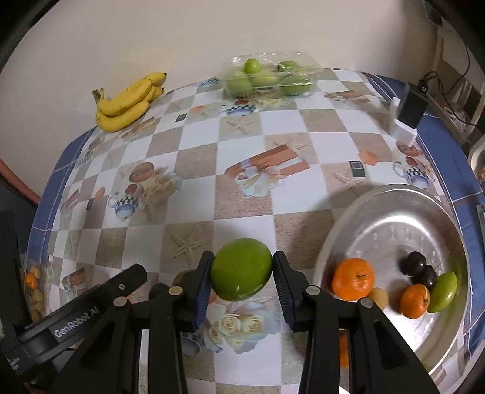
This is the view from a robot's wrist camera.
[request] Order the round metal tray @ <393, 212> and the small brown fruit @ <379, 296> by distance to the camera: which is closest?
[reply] The small brown fruit is closer to the camera.
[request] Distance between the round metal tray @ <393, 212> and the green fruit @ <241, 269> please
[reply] Best guess: 19.0 centimetres.
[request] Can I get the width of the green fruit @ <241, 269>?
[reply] About 3.6 centimetres across.
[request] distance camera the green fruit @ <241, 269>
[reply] That's 9.7 centimetres.
